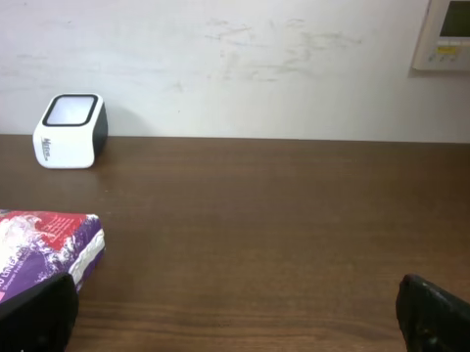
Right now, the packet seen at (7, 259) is 240 mm from the gripper tips.
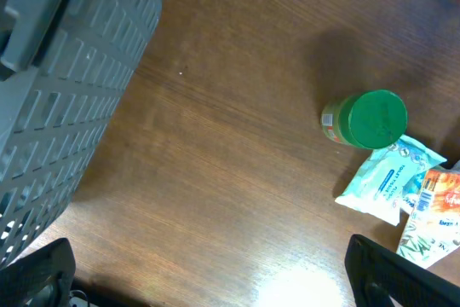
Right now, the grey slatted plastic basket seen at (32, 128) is 142 mm from the gripper tips.
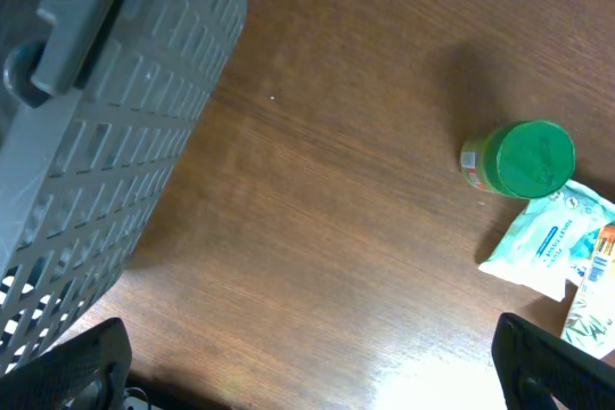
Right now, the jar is 283 mm from the gripper tips.
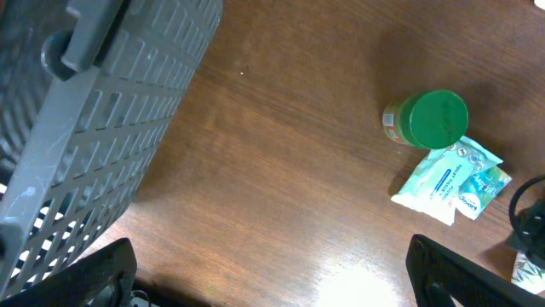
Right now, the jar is 282 mm from the gripper tips.
